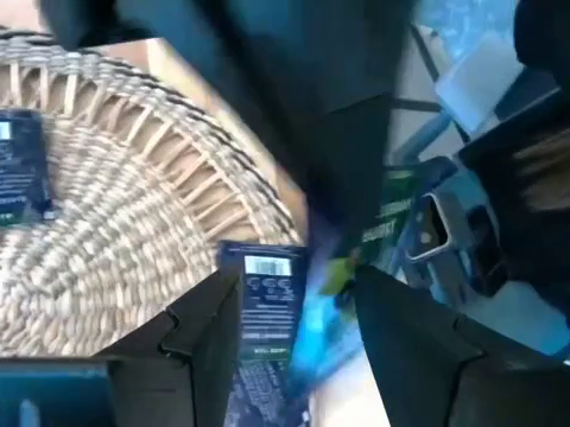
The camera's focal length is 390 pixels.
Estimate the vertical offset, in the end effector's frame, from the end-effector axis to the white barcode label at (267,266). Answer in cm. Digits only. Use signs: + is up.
-6.4
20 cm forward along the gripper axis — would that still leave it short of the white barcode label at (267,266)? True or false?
false
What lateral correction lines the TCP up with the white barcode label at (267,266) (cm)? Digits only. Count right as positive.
-1.3
